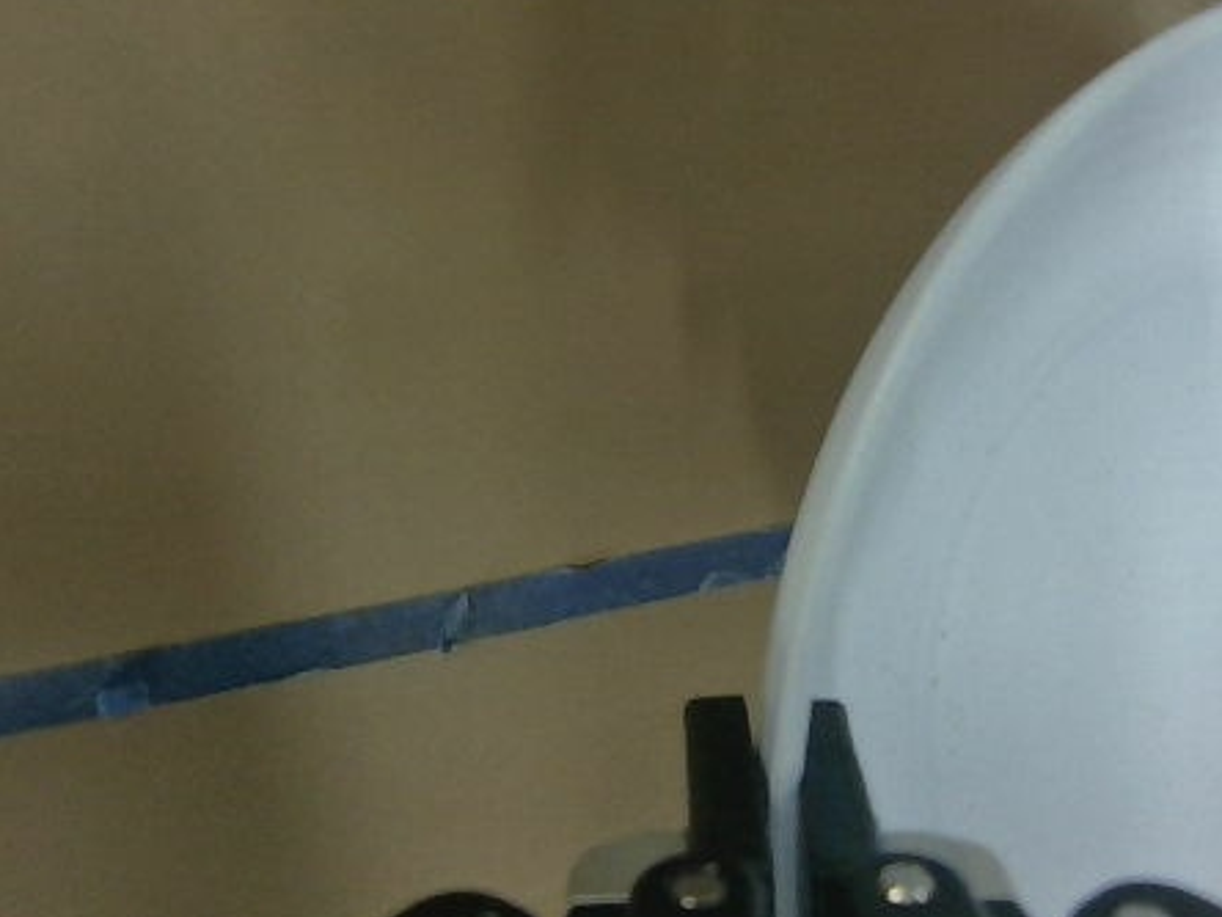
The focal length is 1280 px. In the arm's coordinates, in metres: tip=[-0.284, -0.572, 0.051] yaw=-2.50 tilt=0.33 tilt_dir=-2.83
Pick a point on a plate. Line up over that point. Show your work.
Plate: at (1160, 593)
Going straight down, the gripper lands at: (624, 586)
Gap right in the image: about 0.071 m
Gap up in the image: about 0.008 m
Image right, in the arm's axes = (cos(yaw), sin(yaw)) = (cos(-2.50), sin(-2.50)) = (-0.801, -0.598)
Image up, in the arm's axes = (-sin(yaw), cos(yaw)) = (0.598, -0.801)
Move = gap right * image right + gap up * image up = 0.071 * (-0.801, -0.598) + 0.008 * (0.598, -0.801) = (-0.052, -0.049) m
New position = tip + move = (-0.284, -0.572) + (-0.052, -0.049) = (-0.336, -0.621) m
Length of the move = sqrt((-0.052)^2 + (-0.049)^2) = 0.071 m
Lined up to begin with (within 0.02 m)? 0.071 >= 0.02, so no
